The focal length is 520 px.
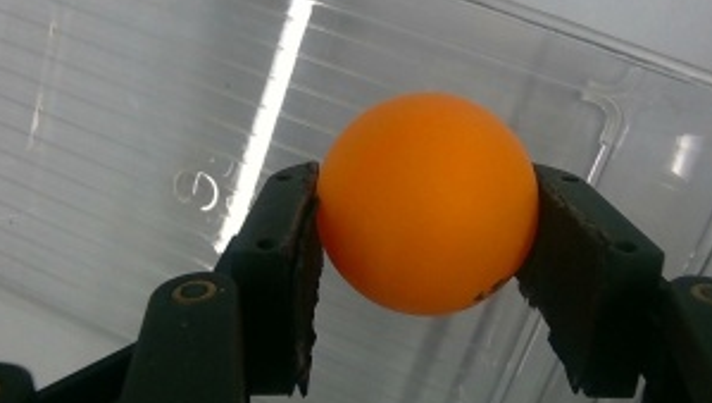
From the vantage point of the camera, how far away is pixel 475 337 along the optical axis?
0.606ft

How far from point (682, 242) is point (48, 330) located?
249mm

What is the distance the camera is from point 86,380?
0.205ft

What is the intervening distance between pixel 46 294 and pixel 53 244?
0.023 metres

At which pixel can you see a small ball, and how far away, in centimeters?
(425, 203), 7.3 centimeters

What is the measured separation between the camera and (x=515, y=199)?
0.255ft

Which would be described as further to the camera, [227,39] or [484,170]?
[227,39]

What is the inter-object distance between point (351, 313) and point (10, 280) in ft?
0.491

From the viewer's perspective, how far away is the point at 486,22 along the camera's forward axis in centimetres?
16.2

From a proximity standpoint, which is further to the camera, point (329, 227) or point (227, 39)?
point (227, 39)

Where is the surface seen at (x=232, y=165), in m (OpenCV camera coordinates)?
(-0.045, -0.013, 0.191)

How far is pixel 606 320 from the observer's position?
0.067 m

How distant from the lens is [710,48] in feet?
0.490

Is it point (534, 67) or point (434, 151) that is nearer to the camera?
point (434, 151)

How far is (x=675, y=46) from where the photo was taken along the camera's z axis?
0.497 ft

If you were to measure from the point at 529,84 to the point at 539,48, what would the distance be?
1.2cm

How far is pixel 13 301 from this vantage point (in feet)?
0.753

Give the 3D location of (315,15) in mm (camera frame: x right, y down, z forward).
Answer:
(-14, -63, 173)
